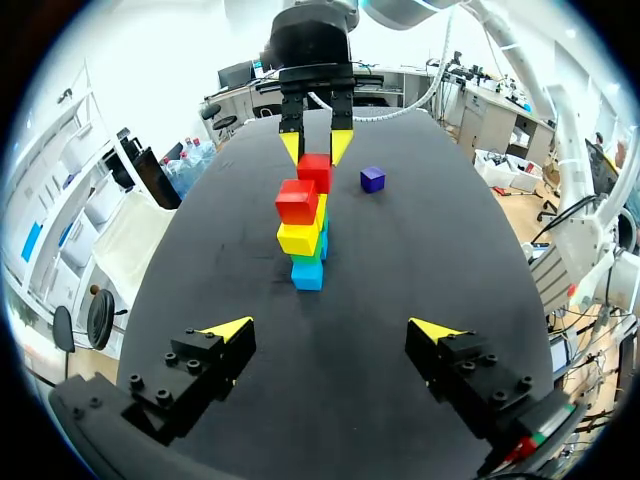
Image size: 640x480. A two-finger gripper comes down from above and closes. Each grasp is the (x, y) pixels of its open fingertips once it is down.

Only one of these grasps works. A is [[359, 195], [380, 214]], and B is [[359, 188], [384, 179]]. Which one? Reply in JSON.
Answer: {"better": "B", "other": "misses"}

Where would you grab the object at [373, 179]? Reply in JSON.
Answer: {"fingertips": [[351, 180], [393, 189]]}

